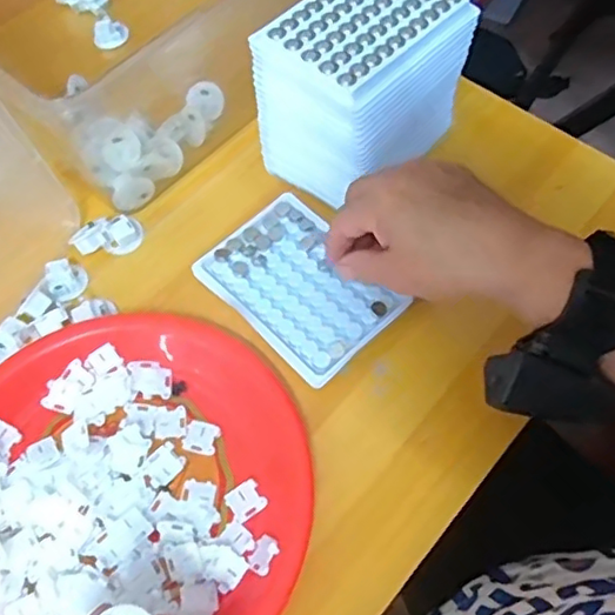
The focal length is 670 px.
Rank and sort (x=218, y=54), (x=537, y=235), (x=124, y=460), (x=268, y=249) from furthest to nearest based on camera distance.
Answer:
(x=218, y=54) → (x=268, y=249) → (x=124, y=460) → (x=537, y=235)

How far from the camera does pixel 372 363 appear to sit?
453 millimetres

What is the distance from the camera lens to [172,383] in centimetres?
44.9

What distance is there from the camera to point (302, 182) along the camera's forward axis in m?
0.512

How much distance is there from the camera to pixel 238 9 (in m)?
0.528

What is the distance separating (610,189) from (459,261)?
0.251 m

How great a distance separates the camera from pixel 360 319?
45.7 cm

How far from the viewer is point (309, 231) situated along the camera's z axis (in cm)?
49.1

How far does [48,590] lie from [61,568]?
0.043ft

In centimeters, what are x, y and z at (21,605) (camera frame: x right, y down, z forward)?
(-16.2, 16.8, 38.3)

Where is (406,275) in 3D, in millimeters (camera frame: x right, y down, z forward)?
(57, -18, 385)

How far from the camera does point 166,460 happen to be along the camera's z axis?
42.2cm

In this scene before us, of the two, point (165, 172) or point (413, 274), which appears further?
point (165, 172)

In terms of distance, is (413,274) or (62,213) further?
(62,213)

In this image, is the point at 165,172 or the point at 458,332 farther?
the point at 165,172

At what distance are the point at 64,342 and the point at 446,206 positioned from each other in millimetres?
269

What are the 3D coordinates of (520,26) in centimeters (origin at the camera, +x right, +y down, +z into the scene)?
(41.2, -54.4, 126.7)

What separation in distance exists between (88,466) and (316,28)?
312 mm

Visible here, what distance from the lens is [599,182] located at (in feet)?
1.768

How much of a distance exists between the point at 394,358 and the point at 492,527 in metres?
0.213

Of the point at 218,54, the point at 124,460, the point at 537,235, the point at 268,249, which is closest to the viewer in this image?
the point at 537,235

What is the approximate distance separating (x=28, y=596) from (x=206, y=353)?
17.3 cm

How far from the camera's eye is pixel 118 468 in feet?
1.363
